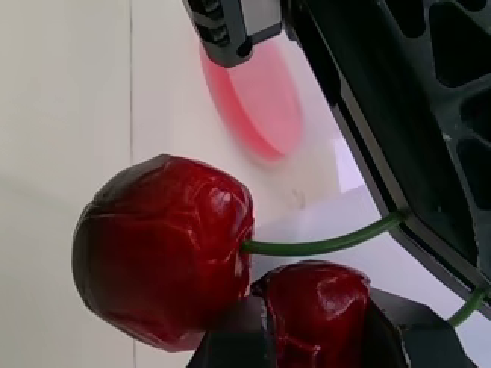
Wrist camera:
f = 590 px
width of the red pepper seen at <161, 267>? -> 3.0 cm.
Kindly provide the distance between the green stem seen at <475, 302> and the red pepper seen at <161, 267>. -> 4.8 cm.
